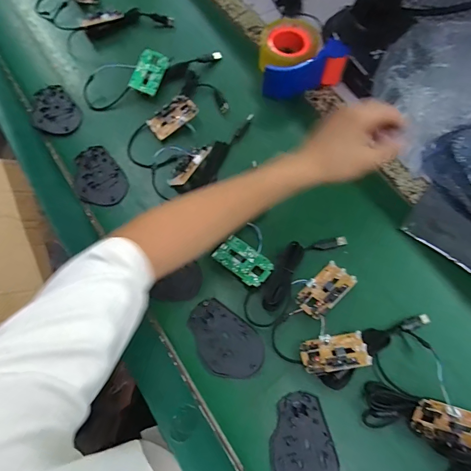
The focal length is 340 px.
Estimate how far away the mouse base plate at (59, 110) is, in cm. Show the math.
Opposite edges: (30, 113), (82, 113)
Physical size ≈ 8.7 cm
Size in the image = 82 − 30 = 52 px
Depth = focal length × physical size ÷ size in the image = 340 × 8.7 ÷ 52 = 56.9 cm
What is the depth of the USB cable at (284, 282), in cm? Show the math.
Opposite edges: (338, 236), (255, 326)
Physical size ≈ 16.7 cm
Size in the image = √((338 − 255)² + (326 − 236)²) = 122 px
Depth = focal length × physical size ÷ size in the image = 340 × 16.7 ÷ 122 = 46.5 cm
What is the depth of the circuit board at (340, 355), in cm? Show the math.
Opposite edges: (300, 358), (367, 347)
Physical size ≈ 8.4 cm
Size in the image = √((367 − 300)² + (358 − 347)²) = 68 px
Depth = focal length × physical size ÷ size in the image = 340 × 8.4 ÷ 68 = 42.0 cm
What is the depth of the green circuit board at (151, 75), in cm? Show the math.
Opposite edges: (159, 52), (141, 93)
Physical size ≈ 7.8 cm
Size in the image = √((159 − 141)² + (93 − 52)²) = 45 px
Depth = focal length × physical size ÷ size in the image = 340 × 7.8 ÷ 45 = 58.9 cm
